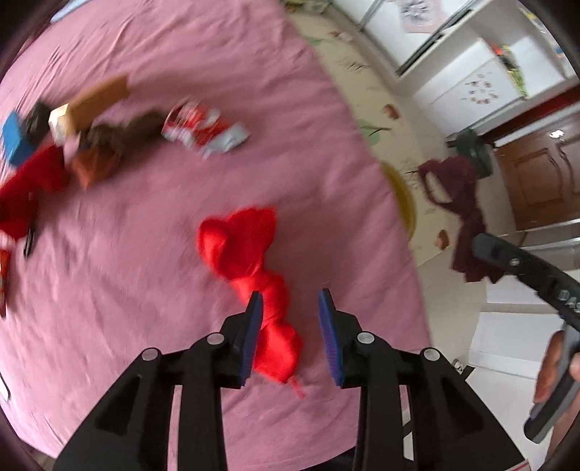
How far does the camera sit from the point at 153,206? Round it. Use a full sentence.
The point at 153,206 appears at a camera distance of 19 centimetres.
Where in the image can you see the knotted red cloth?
250,253
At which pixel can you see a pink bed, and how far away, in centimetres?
145,253, 18 centimetres
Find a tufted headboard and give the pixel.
This photo doesn't show any tufted headboard.
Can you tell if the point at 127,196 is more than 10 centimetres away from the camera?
Yep
